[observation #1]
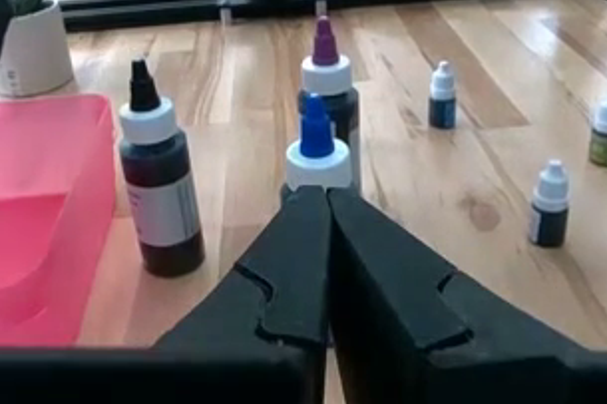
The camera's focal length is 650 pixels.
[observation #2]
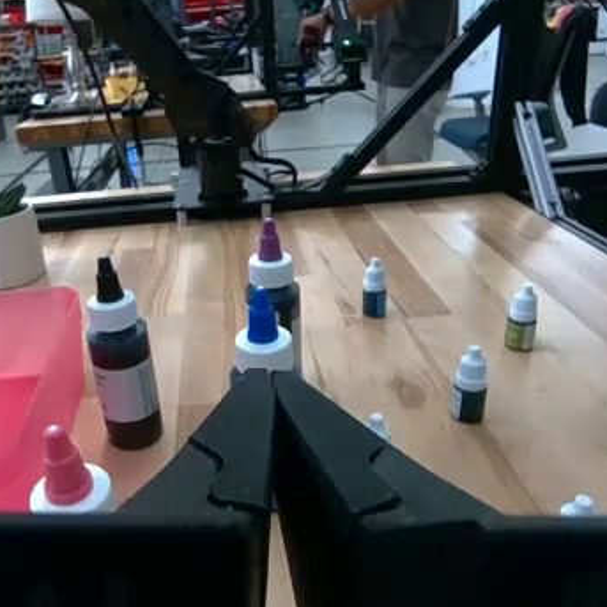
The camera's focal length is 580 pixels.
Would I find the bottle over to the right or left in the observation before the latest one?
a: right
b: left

b: left

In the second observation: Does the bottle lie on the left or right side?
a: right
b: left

b: left

